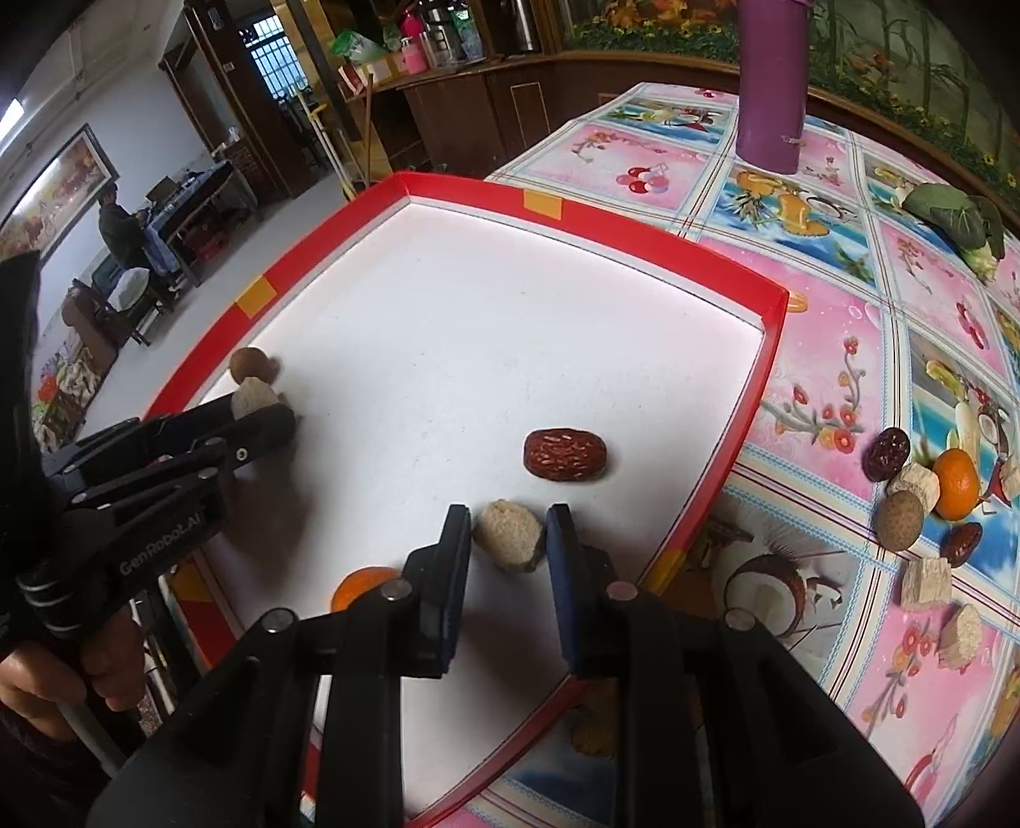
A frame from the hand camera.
[request] Suppose a toss meant for the brown round fruit at pixel (249, 363) hit the rounder beige chunk instead. Did it go wide to the right or left of the target, as seen by the camera?
(a) right
(b) left
[reply] (a) right
[request] Suppose the picture is mirrored top-to-bottom. Is the rounder beige chunk then to the right or left of the brown round fruit at pixel (249, 363)?
(a) left
(b) right
[reply] (b) right
[request] For which would a laser rangefinder at the camera measure a shorter light flight time: the brown round fruit at pixel (249, 363) or the rounder beige chunk?
(a) the rounder beige chunk
(b) the brown round fruit
[reply] (a) the rounder beige chunk
